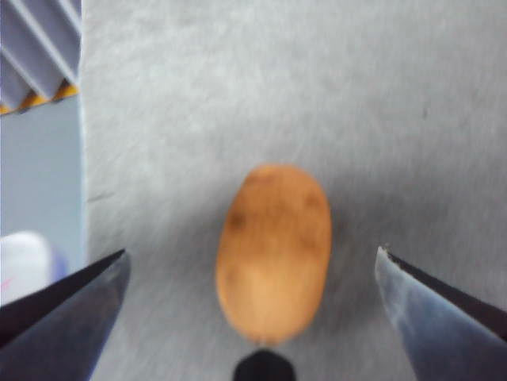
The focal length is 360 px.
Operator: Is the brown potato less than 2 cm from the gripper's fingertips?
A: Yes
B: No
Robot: B
